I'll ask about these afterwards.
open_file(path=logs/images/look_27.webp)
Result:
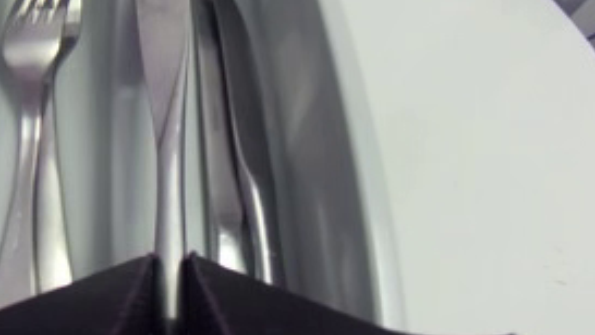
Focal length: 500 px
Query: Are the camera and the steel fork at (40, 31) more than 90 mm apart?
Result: Yes
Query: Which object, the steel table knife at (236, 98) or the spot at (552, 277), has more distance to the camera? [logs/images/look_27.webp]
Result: The spot at (552, 277) lies farther out.
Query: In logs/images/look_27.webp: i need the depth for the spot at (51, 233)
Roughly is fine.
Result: That's 146 mm.
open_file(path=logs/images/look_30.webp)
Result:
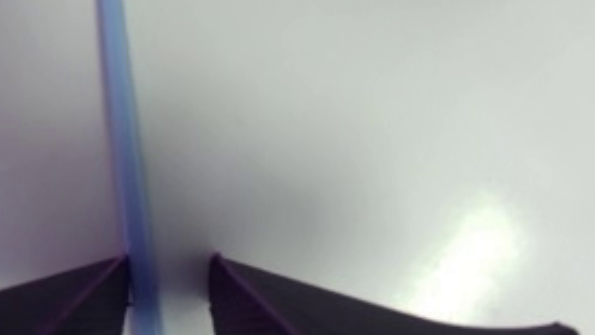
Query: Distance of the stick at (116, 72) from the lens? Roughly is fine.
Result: It's roughly 107 mm from the lens.
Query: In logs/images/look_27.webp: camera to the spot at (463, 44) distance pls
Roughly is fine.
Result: Roughly 267 mm.
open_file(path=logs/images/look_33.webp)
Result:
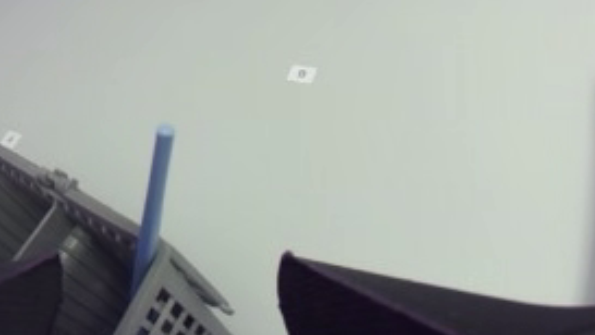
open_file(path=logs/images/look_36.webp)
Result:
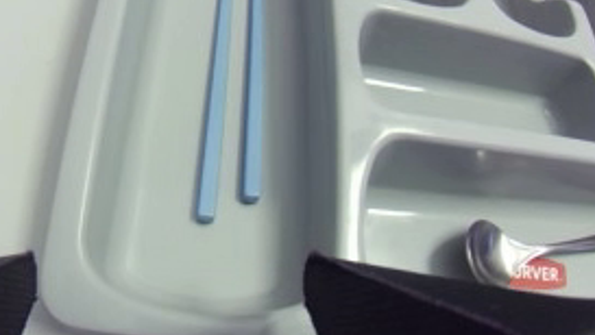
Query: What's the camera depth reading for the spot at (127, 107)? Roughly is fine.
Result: It's roughly 167 mm from the lens.
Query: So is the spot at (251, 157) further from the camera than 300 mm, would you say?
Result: No
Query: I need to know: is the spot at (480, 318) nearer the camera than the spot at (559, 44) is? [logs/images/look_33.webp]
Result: Yes
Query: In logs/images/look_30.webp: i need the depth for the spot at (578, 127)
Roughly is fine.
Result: Close to 129 mm.
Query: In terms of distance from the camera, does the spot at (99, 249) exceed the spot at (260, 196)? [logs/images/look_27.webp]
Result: No
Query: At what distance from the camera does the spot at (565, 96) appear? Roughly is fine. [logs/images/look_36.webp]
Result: Roughly 213 mm.
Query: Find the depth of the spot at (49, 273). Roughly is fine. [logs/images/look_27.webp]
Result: The camera is 142 mm from the spot at (49, 273).
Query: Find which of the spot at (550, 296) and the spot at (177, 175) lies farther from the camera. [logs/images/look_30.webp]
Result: That's the spot at (550, 296).
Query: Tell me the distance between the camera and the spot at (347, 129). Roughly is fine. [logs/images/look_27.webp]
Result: Around 145 mm.
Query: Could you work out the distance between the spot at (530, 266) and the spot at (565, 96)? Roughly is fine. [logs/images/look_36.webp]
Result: I get 82 mm.
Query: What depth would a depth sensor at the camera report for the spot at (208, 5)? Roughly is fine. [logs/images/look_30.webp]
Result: Approximately 109 mm.
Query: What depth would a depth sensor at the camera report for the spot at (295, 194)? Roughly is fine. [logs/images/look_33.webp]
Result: 289 mm, roughly.
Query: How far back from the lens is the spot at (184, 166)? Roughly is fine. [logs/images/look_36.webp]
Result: 178 mm, roughly.
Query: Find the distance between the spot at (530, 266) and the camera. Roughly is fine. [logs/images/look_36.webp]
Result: Somewhere near 190 mm.
